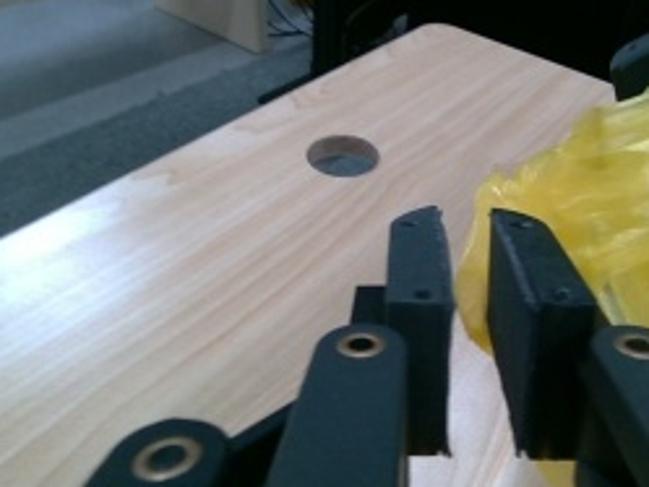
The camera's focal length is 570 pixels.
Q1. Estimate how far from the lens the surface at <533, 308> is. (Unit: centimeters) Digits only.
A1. 7

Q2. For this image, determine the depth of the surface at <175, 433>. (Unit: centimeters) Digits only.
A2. 7

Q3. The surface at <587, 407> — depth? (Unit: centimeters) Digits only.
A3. 7

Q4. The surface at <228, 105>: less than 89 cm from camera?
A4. Nope.

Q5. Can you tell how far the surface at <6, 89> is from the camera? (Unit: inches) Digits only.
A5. 67

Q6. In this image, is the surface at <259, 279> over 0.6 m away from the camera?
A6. Nope.

